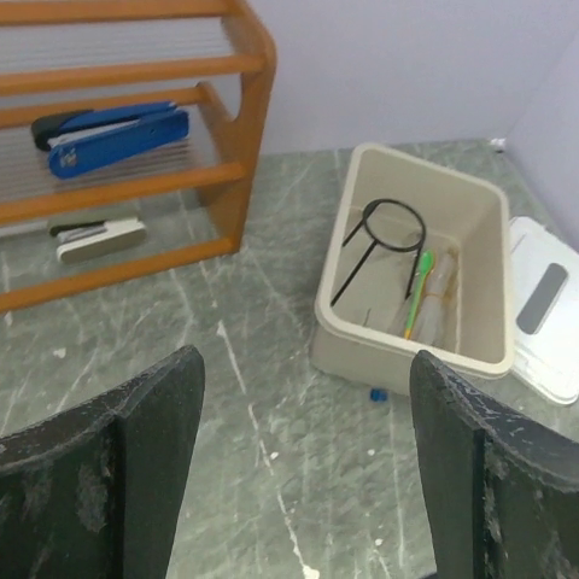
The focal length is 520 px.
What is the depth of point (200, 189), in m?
0.721
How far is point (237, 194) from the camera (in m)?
0.614
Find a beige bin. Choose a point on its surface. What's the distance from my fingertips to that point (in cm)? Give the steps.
Where the fingertips would meet: at (306, 354), depth ≈ 14.9 cm
Beige bin: at (362, 350), depth ≈ 54.6 cm
Ahead = object depth − fingertip depth = 54.6 − 14.9 = 39.7 cm
Right of the fingertips ≈ 4.2 cm
Down from the fingertips ≈ 4.3 cm
Total distance = √(ahead² + right² + down²) = √(39.7² + 4.2² + 4.3²) = 40.2 cm
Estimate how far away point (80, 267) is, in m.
0.625
